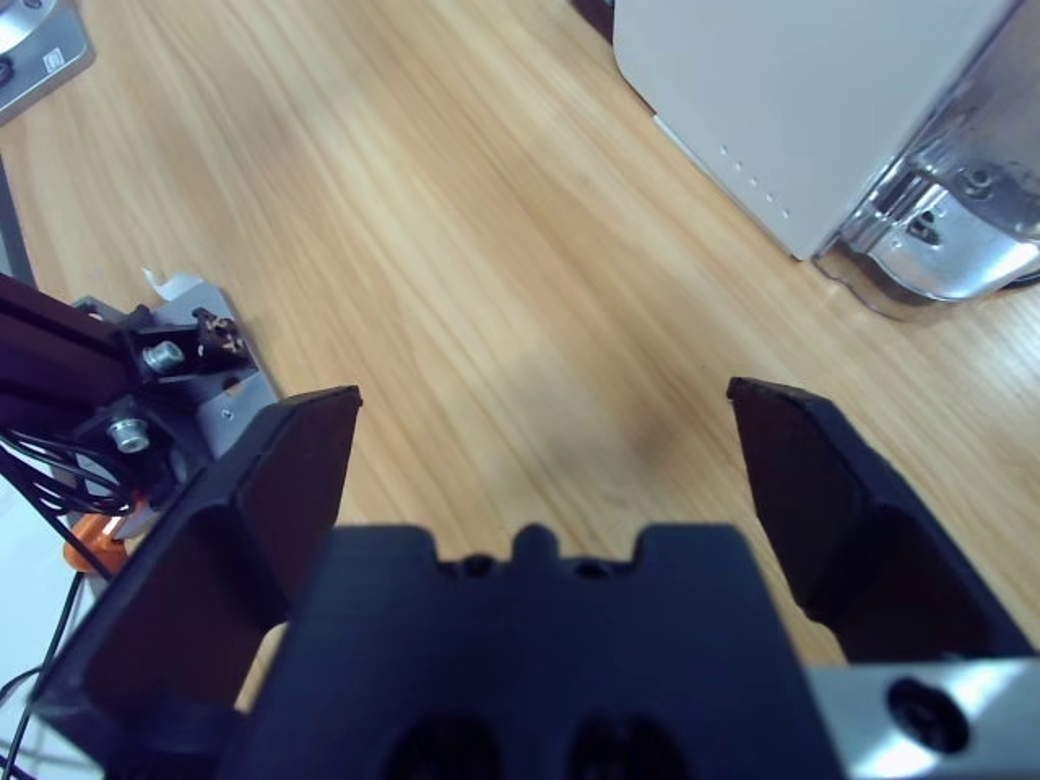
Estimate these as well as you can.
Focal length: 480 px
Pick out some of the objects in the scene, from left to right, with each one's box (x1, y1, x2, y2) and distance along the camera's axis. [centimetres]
1. silver metal device: [154, 281, 280, 458], 25.5 cm
2. white metal machine: [613, 0, 1040, 315], 17.5 cm
3. silver metal device: [809, 658, 1040, 780], 4.4 cm
4. silver metal device: [817, 2, 1040, 317], 18.6 cm

